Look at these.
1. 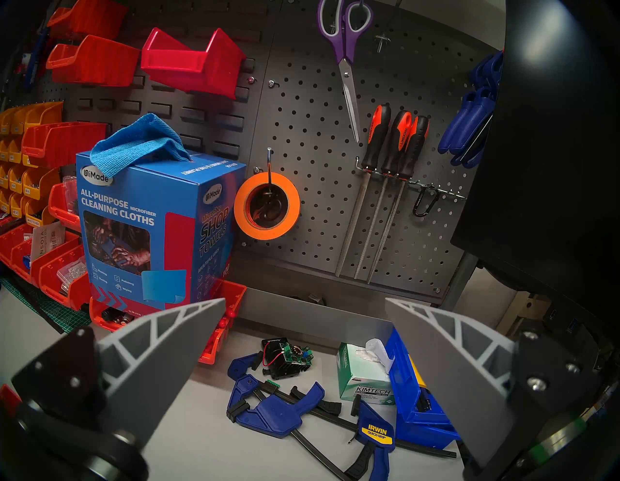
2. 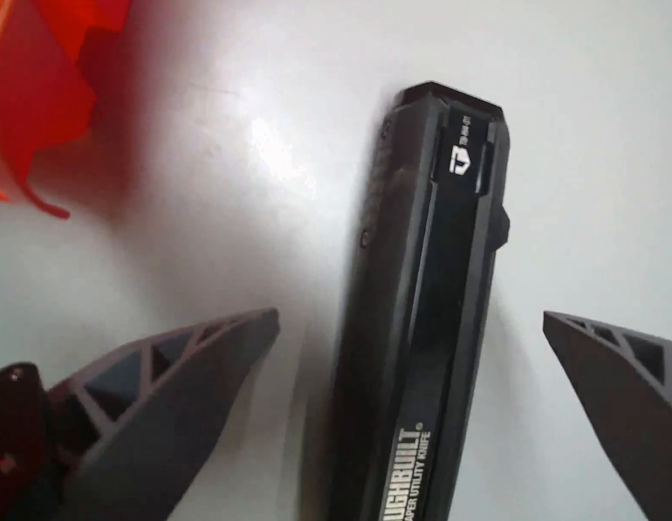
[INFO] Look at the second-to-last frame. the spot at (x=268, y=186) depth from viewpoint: 0.419 meters
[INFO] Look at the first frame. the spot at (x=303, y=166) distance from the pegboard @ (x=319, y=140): 0.053 meters
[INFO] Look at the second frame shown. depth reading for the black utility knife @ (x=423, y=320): 0.109 meters
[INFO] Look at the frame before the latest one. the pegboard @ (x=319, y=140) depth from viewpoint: 0.413 meters
